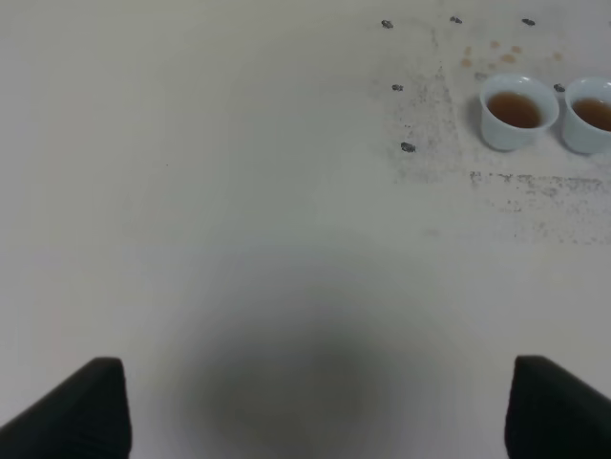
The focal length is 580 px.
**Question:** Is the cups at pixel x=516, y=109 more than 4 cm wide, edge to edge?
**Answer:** Yes.

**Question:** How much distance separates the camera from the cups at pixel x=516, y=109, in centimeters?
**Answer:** Around 47.9 cm.

